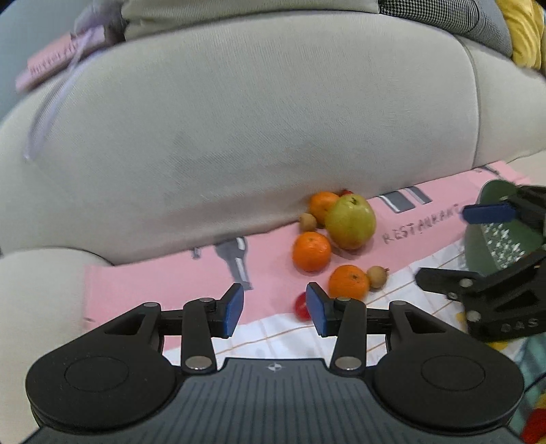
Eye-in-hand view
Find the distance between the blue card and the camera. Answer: Not in view.
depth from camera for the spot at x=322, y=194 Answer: 13.3 in.
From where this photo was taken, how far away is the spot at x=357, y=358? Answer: 2.4 in.
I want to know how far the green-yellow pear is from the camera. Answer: 10.8 in.
